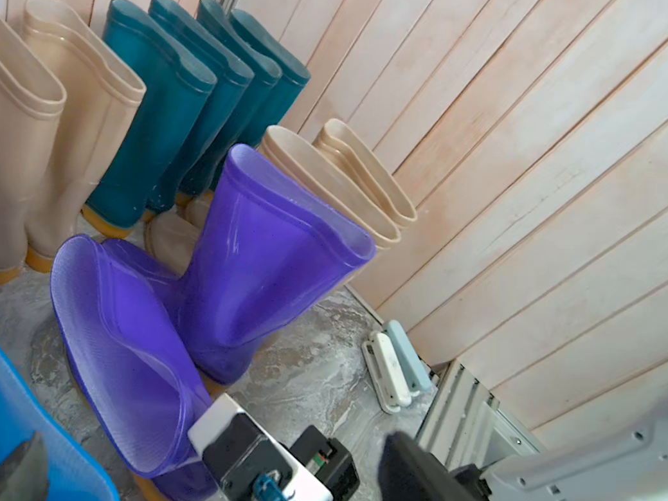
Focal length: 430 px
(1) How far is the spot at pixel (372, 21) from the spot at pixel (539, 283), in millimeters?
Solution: 462
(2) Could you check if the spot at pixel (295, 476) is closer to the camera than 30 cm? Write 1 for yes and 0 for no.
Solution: 1
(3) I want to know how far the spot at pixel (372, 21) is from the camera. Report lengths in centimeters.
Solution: 72.1
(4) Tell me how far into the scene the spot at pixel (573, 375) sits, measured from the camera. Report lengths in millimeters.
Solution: 805
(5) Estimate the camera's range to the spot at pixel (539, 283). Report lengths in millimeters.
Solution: 776
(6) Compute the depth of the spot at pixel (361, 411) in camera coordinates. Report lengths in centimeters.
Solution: 65.6
